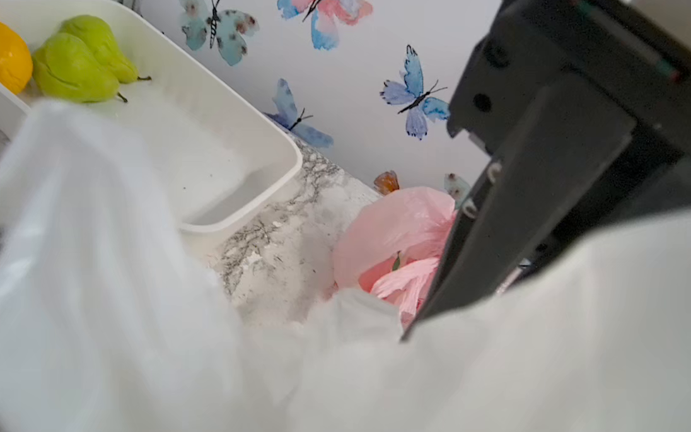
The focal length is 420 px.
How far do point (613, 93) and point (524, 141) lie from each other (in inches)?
0.70

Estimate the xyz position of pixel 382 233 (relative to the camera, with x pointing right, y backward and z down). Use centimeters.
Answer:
(4.1, -48.2, 2.0)

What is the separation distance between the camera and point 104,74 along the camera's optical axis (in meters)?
0.512

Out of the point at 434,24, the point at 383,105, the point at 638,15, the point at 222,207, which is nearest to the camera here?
the point at 638,15

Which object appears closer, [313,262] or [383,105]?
[313,262]

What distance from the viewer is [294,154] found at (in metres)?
0.560

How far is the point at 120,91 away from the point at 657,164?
618 mm

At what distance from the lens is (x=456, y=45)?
684 mm

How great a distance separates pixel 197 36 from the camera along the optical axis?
30.44 inches

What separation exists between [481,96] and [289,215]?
47.6 cm

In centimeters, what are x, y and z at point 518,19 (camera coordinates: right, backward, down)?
(4.0, -10.3, -4.2)

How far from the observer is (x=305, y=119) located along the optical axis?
79.8cm

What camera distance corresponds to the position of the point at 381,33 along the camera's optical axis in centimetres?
70.0

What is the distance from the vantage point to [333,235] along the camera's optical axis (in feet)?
1.979

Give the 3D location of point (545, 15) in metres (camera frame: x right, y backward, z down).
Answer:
(0.045, -0.102, -0.042)

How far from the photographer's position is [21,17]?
0.481 meters

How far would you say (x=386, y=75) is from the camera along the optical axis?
72.9 centimetres

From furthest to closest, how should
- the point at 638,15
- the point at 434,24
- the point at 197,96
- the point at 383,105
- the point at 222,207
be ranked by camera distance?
1. the point at 383,105
2. the point at 434,24
3. the point at 197,96
4. the point at 222,207
5. the point at 638,15

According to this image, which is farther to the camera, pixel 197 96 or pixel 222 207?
pixel 197 96

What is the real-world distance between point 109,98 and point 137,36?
0.343ft

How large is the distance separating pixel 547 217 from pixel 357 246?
0.416m

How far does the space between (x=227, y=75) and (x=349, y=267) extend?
470mm
